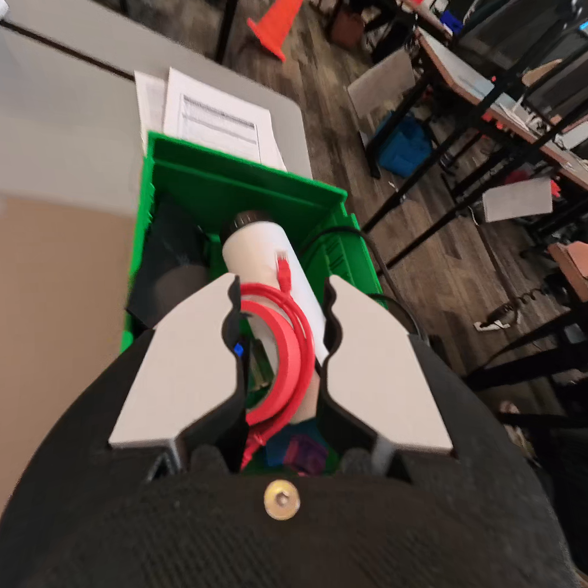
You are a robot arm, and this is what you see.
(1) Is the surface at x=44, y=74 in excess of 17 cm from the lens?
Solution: yep
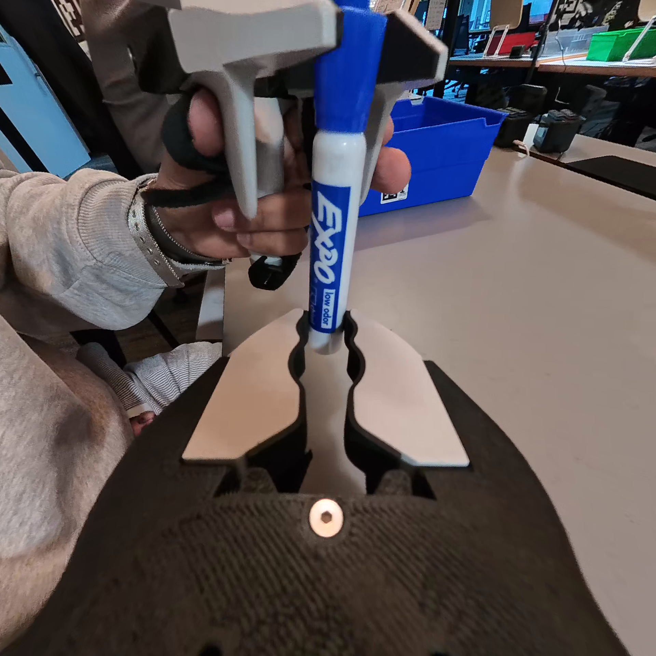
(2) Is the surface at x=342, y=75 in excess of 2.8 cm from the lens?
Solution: yep
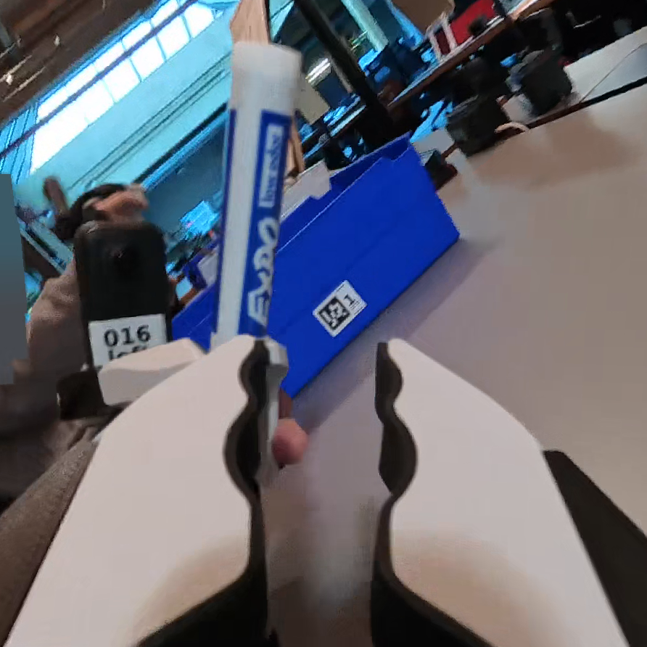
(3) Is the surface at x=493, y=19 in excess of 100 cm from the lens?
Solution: yep
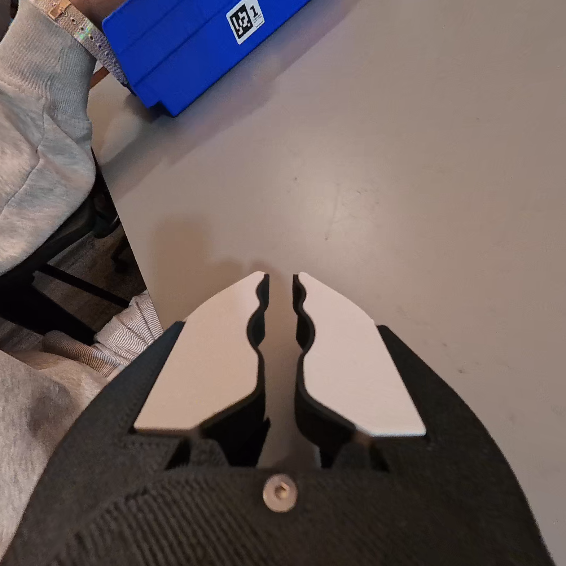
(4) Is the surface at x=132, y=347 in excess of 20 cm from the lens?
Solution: yep
